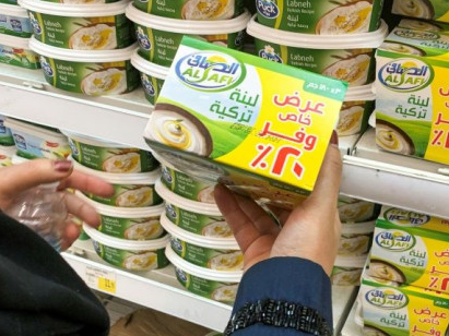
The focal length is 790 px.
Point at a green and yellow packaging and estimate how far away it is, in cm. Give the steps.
Pixel: (245, 122)
Edges: (157, 98), (326, 146)
Span in pixels = √((326 − 157)² + (146 − 98)²) = 176 px
Real span ≈ 13.5 cm
Distance = focal length × real span / span in pixels = 790 × 13.5 / 176 = 60.6 cm
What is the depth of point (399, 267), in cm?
81.3
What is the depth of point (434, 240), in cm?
77.8
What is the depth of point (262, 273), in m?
0.599
